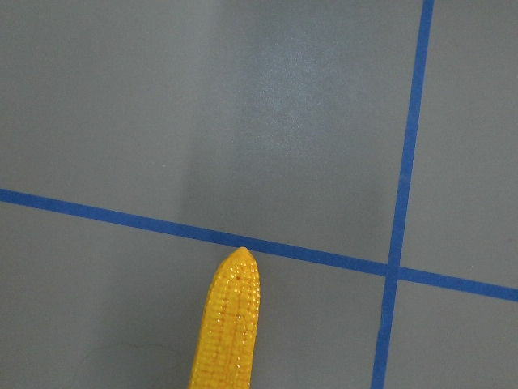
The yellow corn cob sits 25.0 centimeters from the camera.
